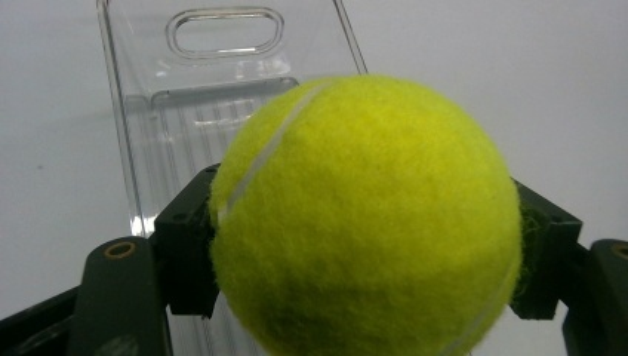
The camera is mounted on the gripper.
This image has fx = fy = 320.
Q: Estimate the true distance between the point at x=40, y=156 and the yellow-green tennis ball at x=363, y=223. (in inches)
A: 7.7
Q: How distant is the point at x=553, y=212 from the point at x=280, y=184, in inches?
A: 2.5
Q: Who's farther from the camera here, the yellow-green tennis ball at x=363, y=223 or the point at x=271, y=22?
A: point at x=271, y=22
